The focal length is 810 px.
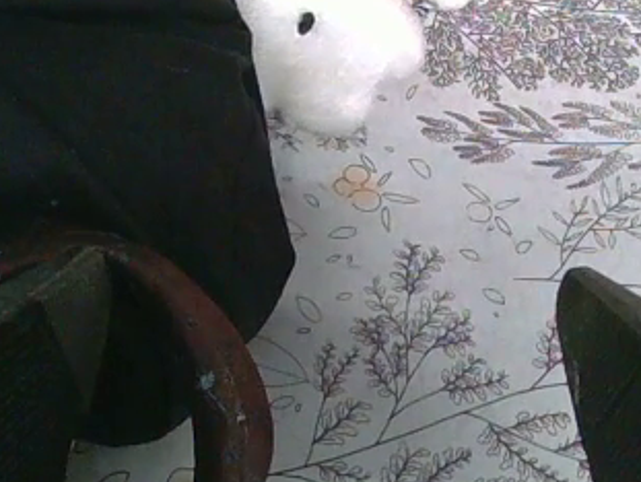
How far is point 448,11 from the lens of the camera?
31.4 centimetres

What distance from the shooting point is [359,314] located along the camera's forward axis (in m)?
0.260

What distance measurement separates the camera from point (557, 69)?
0.994 feet

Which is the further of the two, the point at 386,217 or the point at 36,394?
the point at 386,217

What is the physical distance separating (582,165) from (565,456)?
105mm

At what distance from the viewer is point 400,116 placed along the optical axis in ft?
0.958

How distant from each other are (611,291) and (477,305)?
132 mm

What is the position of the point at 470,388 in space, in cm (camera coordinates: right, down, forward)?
(4.6, 4.5, 24.6)

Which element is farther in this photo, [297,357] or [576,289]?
[297,357]

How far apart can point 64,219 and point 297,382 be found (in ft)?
0.342

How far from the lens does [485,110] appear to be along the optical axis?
294 millimetres

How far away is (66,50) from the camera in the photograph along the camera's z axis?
0.177 m

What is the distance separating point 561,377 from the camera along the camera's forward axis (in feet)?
0.808

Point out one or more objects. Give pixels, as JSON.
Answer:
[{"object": "small white plush toy", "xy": [320, 25]}]

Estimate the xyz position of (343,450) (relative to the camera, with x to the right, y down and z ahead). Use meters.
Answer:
(0.007, 0.062, 0.241)

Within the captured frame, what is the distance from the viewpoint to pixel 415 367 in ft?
0.821

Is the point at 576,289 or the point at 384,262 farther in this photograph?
the point at 384,262

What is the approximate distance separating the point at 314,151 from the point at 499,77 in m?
0.077
